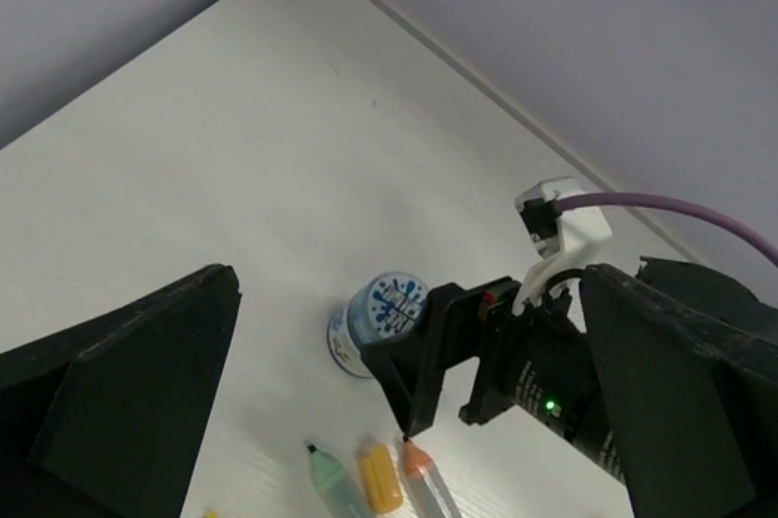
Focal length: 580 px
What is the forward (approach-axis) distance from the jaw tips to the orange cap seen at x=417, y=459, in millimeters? Approximately 47 millimeters.
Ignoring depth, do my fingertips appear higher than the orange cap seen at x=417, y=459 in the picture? Yes.
